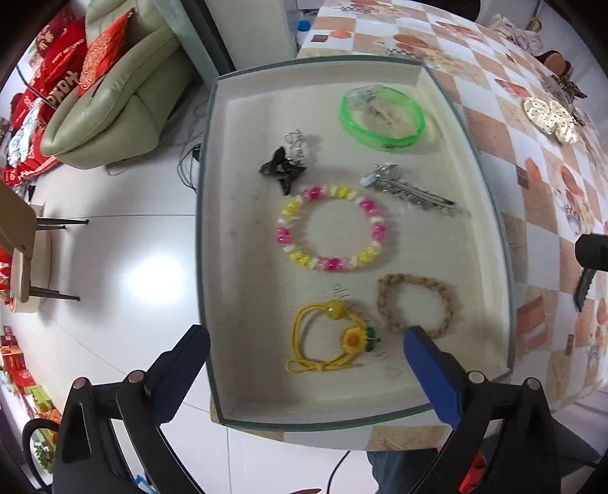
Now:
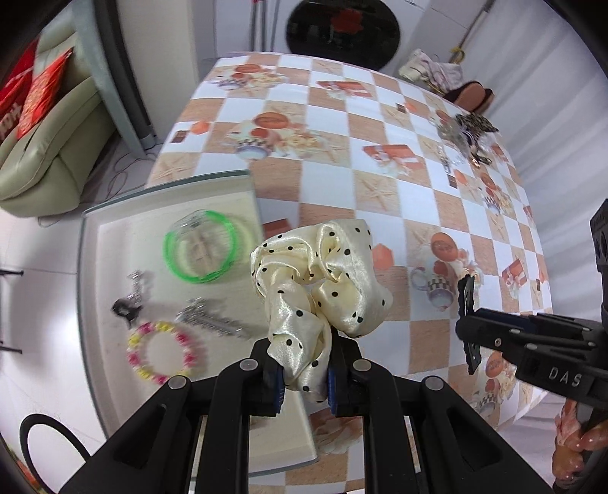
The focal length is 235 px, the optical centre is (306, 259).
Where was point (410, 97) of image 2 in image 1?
[513, 51]
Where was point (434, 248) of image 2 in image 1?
[563, 177]
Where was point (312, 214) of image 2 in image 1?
[475, 118]
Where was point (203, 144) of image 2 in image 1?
[350, 45]
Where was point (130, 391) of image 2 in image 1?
[262, 290]
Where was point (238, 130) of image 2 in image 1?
[382, 41]
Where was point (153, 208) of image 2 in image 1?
[309, 84]
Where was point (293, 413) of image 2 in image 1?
[482, 316]
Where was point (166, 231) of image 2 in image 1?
[332, 102]
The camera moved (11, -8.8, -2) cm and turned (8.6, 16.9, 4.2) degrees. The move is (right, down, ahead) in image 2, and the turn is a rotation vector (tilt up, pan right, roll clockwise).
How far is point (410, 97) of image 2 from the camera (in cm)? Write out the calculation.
Match in image 1: (513, 51)
Lens distortion: too large to triangulate
Estimated depth ≈ 38.5 cm
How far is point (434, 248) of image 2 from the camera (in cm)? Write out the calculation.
Match in image 1: (563, 177)
Lens distortion: too large to triangulate
Estimated depth ≈ 27.9 cm
